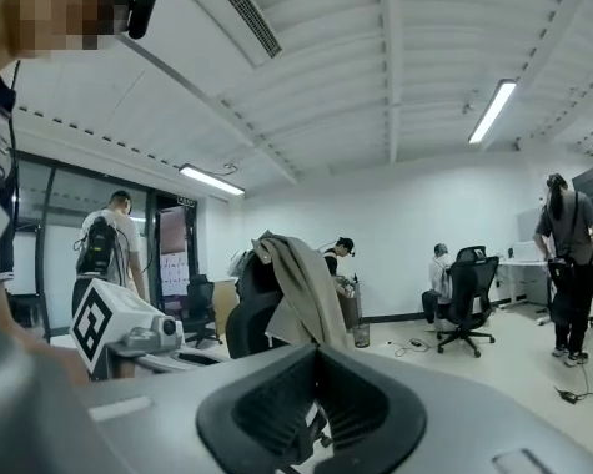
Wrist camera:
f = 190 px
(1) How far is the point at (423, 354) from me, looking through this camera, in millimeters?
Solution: 1411 mm
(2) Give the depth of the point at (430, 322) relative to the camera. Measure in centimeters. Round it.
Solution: 191 cm
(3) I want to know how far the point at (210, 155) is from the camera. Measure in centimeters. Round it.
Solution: 268 cm
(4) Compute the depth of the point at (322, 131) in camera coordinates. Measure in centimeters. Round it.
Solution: 244 cm
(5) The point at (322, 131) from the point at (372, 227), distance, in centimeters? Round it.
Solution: 165 cm
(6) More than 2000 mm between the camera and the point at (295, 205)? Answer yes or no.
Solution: yes
